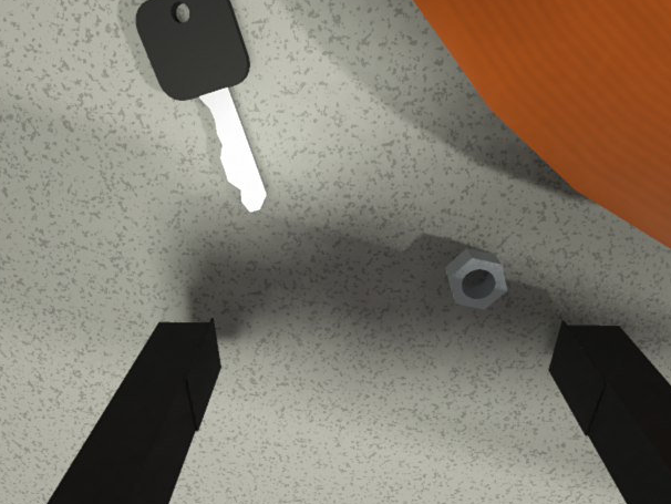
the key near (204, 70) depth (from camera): 101 millimetres.
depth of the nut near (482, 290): 116 millimetres.
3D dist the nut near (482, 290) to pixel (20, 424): 150 millimetres.
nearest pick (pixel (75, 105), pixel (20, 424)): Pixel (75, 105).
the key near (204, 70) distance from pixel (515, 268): 89 millimetres.
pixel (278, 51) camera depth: 101 millimetres.
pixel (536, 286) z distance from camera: 118 millimetres.
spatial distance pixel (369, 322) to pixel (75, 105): 91 millimetres.
